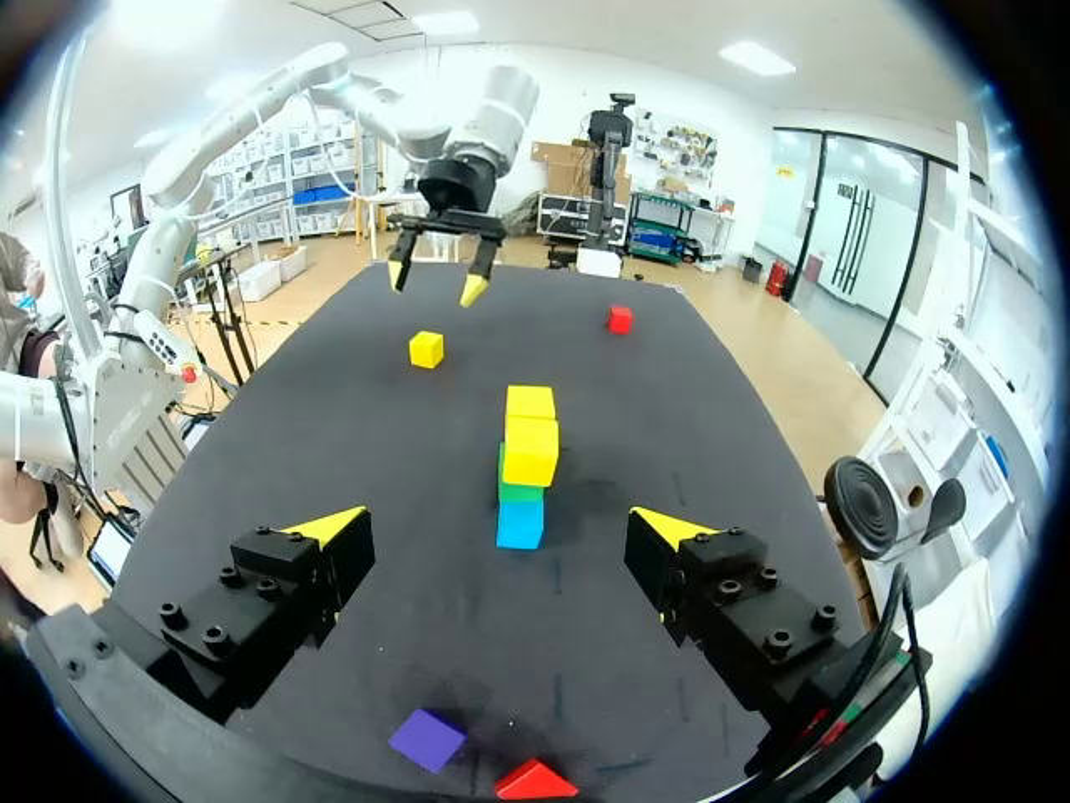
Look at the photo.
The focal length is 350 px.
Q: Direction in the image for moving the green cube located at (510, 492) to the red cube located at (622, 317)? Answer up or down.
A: up
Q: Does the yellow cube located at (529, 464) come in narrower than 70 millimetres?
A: yes
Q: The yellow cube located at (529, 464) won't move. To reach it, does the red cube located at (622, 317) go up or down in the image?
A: down
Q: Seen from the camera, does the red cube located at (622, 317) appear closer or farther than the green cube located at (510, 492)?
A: farther
